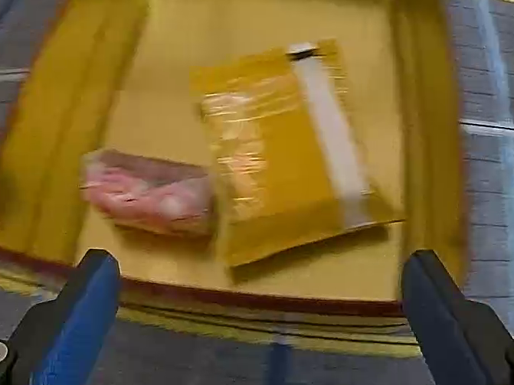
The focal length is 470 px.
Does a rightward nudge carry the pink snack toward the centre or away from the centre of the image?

toward the centre

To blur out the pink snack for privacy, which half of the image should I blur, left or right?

left

